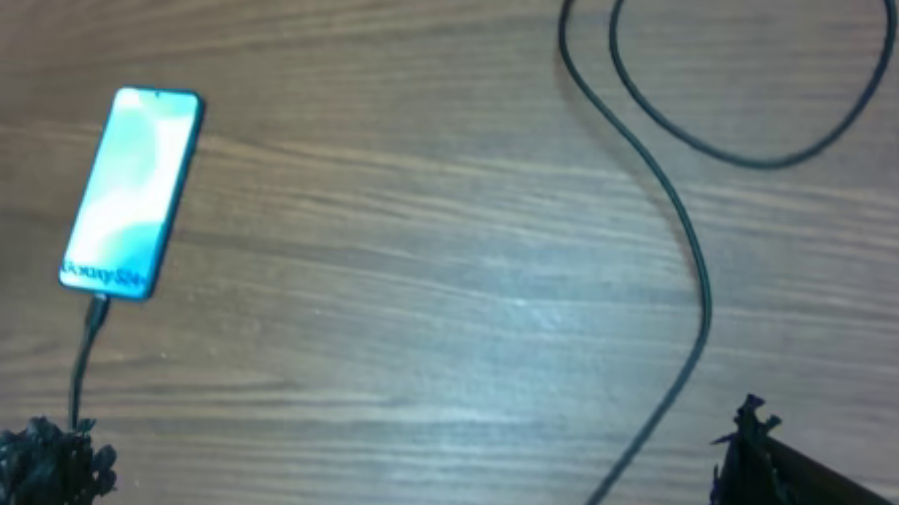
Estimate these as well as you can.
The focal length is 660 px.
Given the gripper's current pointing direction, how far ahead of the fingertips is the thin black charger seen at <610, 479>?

20.6 cm

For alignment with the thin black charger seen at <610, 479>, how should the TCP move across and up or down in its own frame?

Right by 11.5 cm, down by 21.7 cm

